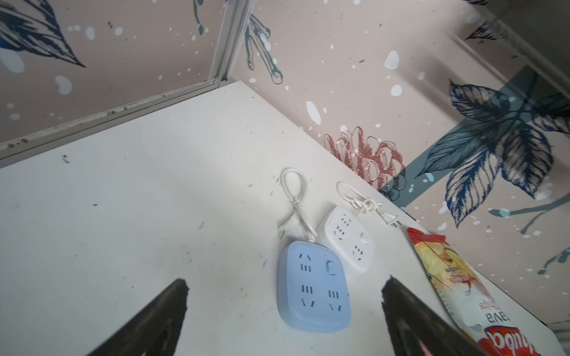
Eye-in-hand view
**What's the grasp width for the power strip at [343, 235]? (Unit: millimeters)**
104 millimeters

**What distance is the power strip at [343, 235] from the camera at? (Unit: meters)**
0.344 meters

